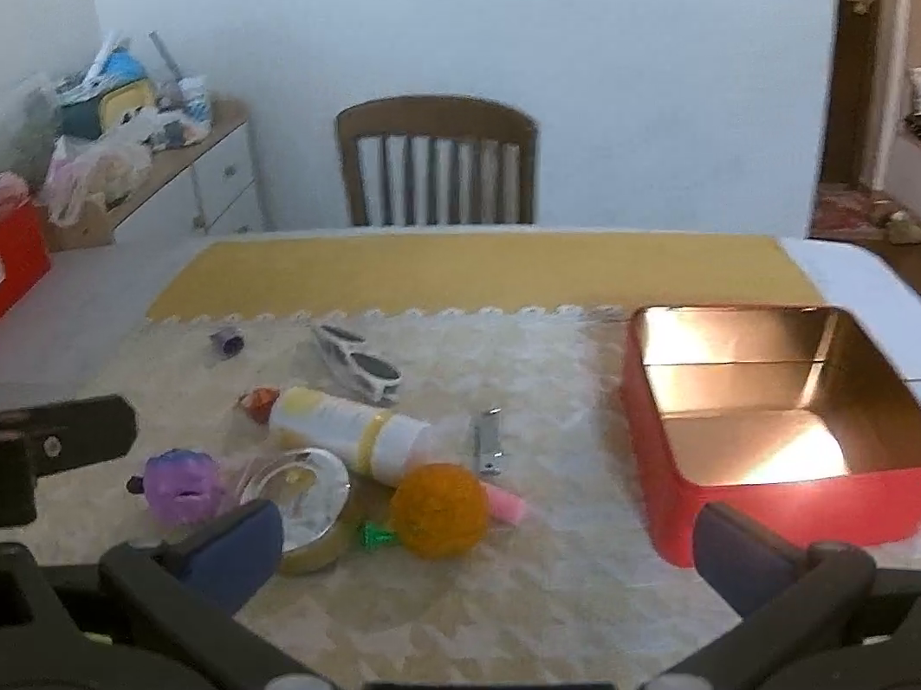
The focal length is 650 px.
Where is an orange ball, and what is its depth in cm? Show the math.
Position in the image: (437, 509)
Opposite edges: (389, 511), (488, 511)
Size in the image = 488 - 389 = 99 px
True size ≈ 5.3 cm
Distance = focal length × true size / size in the image = 650 × 5.3 / 99 = 34.8 cm
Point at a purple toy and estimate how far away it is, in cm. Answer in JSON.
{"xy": [184, 484], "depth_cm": 34.3}
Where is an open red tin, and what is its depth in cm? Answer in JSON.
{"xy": [781, 415], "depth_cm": 45.2}
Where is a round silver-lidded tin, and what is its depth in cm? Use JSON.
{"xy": [301, 488], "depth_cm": 34.8}
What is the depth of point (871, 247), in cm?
237.1
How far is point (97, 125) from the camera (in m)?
0.916
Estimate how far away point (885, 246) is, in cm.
238.0
